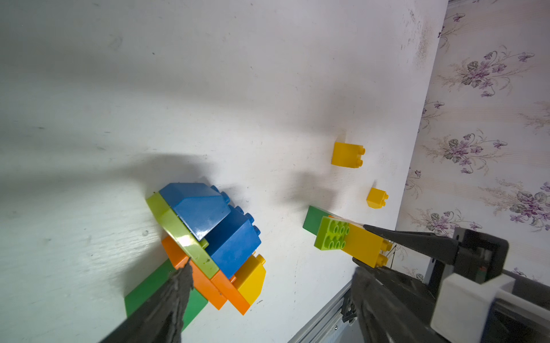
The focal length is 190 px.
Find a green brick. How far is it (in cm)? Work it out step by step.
Pixel: (312, 219)
Endpoints: (312, 233), (321, 209)
Size in the image = sqrt((321 - 312)^2 + (233 - 209)^2) = 26 px
Physical size: about 3.4 cm
Distance from the camera = focal length * physical size / size in the image = 190 * 3.4 / 26 = 24.8 cm
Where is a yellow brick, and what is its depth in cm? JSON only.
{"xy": [363, 245], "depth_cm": 22.2}
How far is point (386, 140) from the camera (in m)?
0.431
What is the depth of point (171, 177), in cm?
14.0
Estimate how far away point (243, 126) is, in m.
0.171
